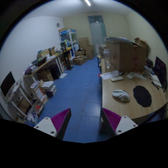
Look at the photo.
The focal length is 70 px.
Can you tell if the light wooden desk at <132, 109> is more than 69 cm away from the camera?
Nope

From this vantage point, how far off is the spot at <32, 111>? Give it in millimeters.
About 1136 mm

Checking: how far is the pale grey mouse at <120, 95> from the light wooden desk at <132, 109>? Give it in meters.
About 0.127 m

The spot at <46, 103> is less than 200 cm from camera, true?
Yep

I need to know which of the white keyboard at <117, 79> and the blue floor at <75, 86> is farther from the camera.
The blue floor

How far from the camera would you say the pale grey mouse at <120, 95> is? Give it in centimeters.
About 35.6 cm

